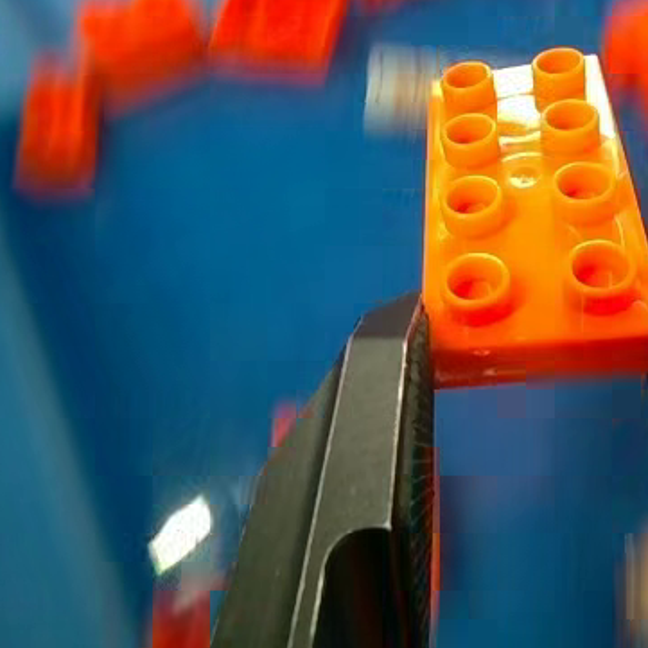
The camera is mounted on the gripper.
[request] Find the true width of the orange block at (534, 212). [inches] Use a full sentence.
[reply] Edge to edge, the orange block at (534, 212) spans 1.2 inches.
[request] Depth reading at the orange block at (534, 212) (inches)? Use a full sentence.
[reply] The depth of the orange block at (534, 212) is 3.9 inches.
